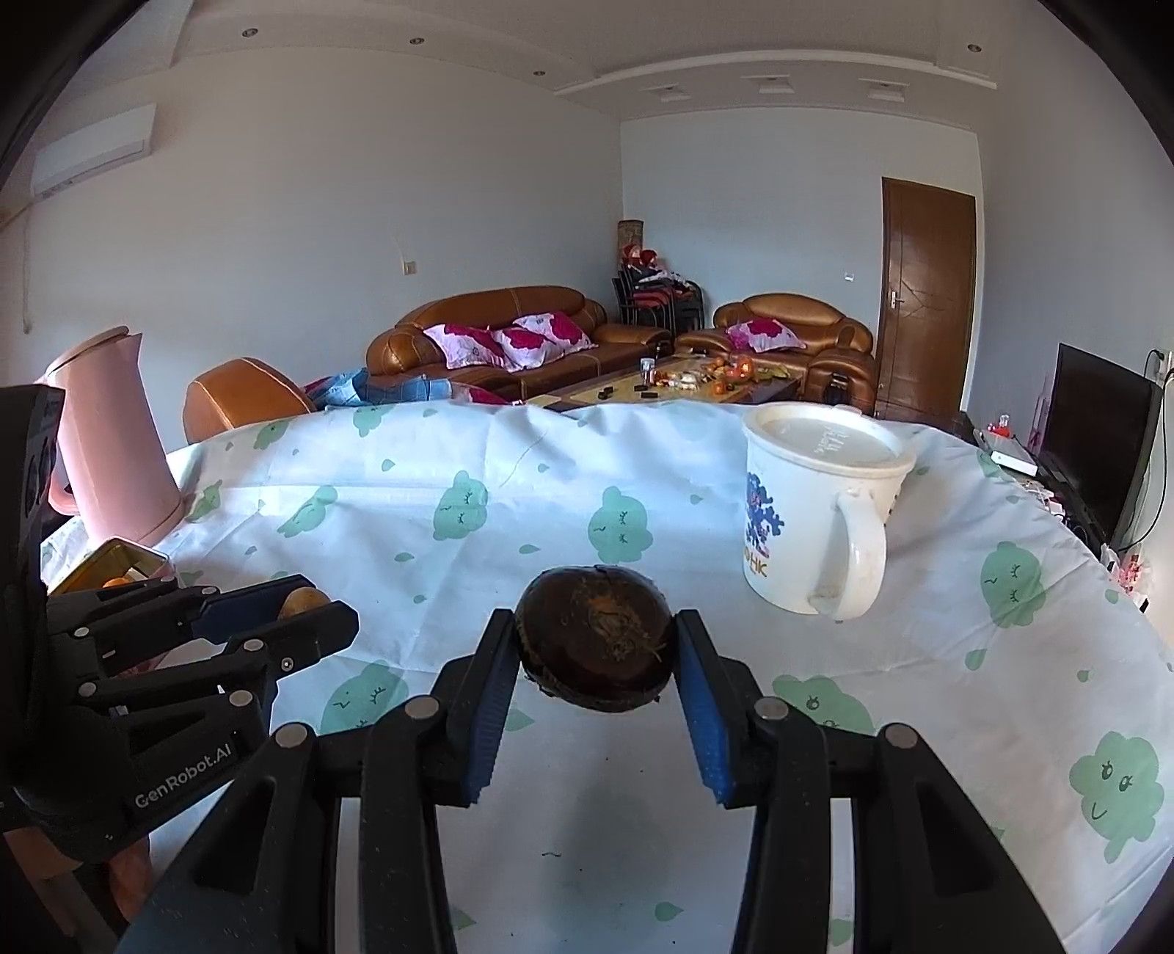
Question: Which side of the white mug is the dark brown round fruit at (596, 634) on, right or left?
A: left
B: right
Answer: A

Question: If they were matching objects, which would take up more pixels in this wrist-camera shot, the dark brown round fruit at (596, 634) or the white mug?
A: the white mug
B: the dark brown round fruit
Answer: B

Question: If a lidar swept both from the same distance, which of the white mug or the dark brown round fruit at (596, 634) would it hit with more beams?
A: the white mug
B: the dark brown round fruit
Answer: A

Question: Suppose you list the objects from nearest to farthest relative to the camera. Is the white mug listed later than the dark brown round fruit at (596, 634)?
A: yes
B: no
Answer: A

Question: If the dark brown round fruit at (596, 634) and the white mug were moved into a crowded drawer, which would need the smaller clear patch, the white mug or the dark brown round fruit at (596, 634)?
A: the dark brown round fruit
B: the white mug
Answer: A

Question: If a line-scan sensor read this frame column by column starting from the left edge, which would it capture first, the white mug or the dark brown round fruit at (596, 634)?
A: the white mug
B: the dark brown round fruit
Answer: B

